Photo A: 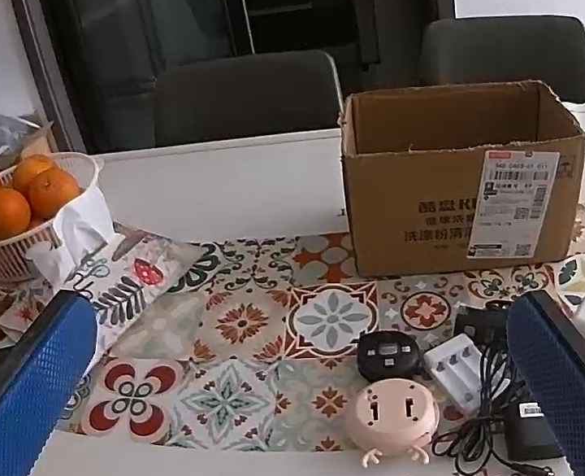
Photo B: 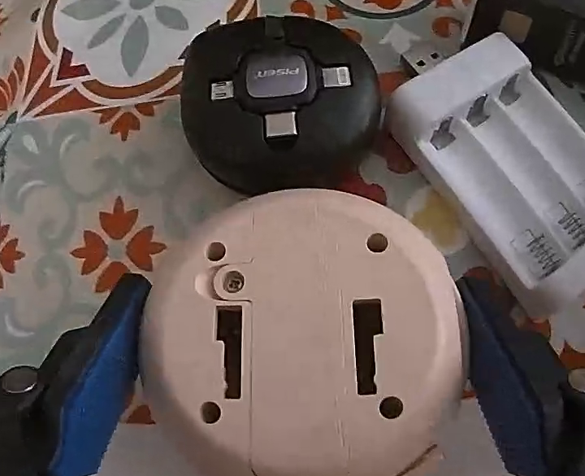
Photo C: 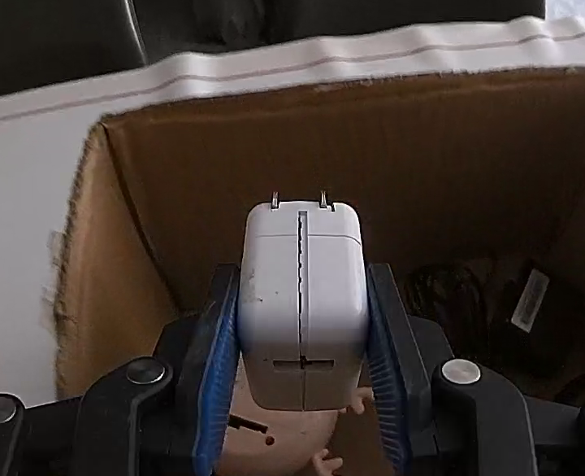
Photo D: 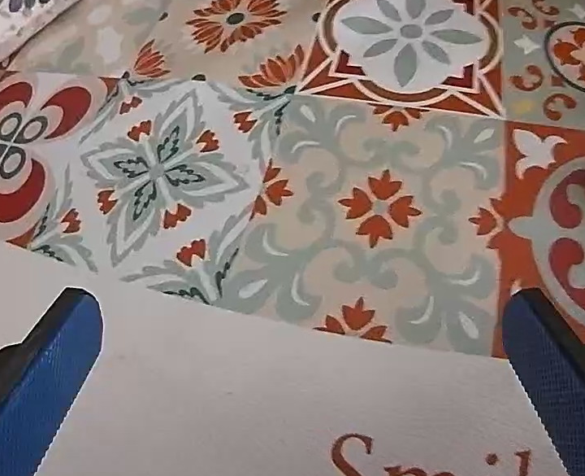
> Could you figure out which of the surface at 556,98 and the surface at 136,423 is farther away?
surface at 556,98
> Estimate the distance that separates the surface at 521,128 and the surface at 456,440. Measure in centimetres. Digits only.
12.7
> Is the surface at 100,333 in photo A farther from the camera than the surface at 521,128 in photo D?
Yes
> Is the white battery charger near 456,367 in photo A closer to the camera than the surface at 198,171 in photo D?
No
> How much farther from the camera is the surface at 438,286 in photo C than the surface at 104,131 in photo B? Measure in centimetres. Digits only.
8.8
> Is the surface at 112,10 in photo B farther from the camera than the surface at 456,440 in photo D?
Yes
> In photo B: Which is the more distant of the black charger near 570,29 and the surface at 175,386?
black charger near 570,29
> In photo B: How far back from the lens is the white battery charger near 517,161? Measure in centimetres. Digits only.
13.1
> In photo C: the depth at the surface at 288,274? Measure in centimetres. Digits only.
11.3
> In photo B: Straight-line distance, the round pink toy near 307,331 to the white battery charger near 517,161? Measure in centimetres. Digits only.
8.0
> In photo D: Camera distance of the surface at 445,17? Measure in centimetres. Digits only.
22.7
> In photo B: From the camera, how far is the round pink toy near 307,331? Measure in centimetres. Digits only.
9.6
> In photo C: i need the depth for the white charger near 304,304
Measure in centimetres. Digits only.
10.8
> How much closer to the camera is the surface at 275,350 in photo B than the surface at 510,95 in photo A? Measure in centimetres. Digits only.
43.0
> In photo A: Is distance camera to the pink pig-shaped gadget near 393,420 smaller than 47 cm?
Yes
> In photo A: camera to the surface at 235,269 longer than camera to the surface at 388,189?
Yes
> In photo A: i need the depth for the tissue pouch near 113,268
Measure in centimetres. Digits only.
51.9
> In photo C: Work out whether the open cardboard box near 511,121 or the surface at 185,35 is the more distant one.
surface at 185,35
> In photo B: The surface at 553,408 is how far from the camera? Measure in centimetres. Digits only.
7.1
